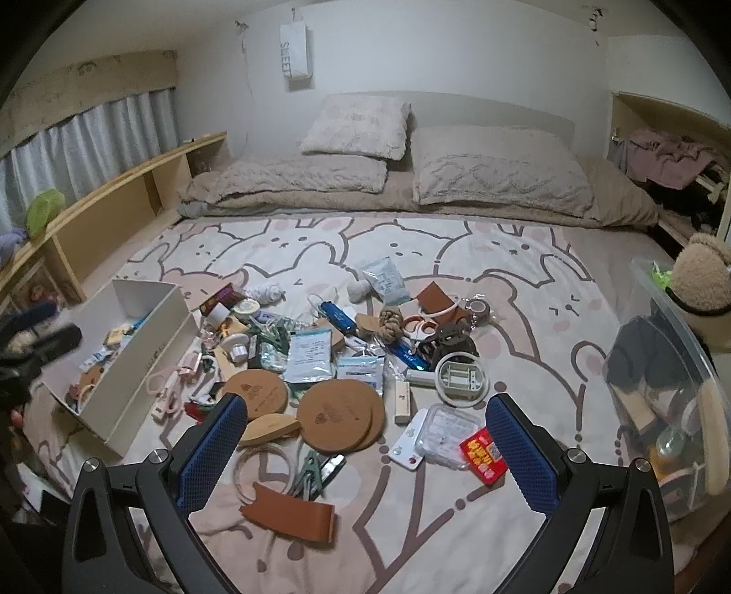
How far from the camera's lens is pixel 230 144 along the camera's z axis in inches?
45.79

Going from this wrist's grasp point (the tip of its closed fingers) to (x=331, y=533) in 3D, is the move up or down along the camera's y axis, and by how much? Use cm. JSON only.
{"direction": "down", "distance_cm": 19.0}

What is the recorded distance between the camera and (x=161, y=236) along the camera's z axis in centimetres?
84.0

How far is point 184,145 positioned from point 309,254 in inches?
35.16

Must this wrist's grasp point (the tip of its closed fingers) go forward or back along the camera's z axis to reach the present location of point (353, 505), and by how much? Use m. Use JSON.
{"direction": "forward", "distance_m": 0.137}

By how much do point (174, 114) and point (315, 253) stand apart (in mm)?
1397

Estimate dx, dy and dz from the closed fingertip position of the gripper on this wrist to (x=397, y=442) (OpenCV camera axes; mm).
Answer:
(35, 120, 194)

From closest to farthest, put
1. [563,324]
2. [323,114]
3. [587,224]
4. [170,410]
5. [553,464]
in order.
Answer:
[553,464] < [170,410] < [563,324] < [587,224] < [323,114]

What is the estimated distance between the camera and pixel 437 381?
1.235 feet

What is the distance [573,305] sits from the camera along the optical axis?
0.482m

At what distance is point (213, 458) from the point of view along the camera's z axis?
7.7 centimetres

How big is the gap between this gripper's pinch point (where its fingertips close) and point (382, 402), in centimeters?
23.7

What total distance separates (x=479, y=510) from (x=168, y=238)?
3.816 ft

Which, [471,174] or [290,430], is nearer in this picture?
[290,430]

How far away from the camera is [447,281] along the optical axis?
1.882 feet

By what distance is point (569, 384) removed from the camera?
0.355 meters

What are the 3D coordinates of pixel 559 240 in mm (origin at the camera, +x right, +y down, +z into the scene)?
(552, -215, 659)

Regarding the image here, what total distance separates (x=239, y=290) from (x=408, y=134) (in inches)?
37.86

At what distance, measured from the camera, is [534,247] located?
0.655 m

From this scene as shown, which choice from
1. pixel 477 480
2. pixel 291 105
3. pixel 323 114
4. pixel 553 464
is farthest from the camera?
pixel 291 105

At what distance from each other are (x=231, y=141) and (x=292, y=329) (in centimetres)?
129.6

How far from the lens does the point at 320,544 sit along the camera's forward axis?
228 mm

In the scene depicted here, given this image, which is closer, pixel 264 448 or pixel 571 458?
pixel 571 458

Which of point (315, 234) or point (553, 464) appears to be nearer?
point (553, 464)

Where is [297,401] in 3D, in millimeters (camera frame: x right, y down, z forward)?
(-100, 123, 381)

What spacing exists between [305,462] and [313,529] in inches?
3.33

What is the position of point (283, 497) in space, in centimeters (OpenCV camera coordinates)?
(-9.4, 20.2, 25.7)
